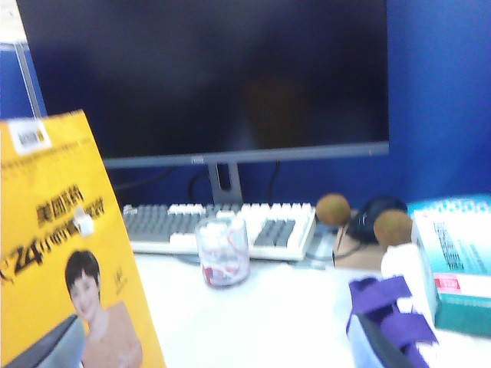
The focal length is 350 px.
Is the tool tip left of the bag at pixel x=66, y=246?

No

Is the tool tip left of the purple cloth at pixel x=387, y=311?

Yes

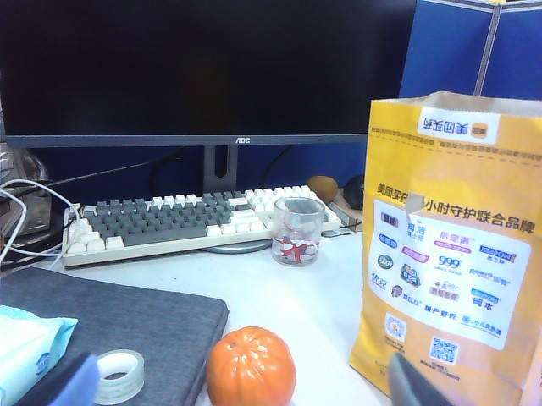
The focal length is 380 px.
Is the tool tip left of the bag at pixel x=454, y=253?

Yes

